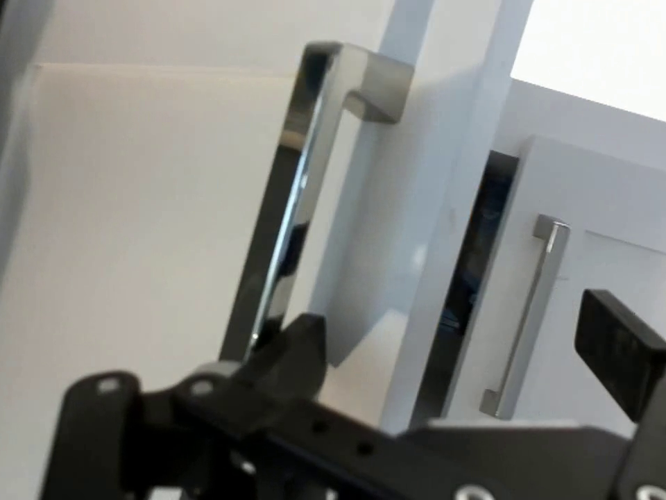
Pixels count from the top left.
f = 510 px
From where the camera is, is point (238, 392) the more distant one compared to point (641, 184)? (Y/N)
Answer: N
In terms of distance to the camera, which is greater: point (311, 329) or point (466, 472)?
Answer: point (311, 329)
is point (567, 469) nearer to camera compared to point (528, 103)
(Y/N)
Answer: Y
Work out how far point (487, 255) is from the camera's viewpoint. Round it.
Answer: 15 inches
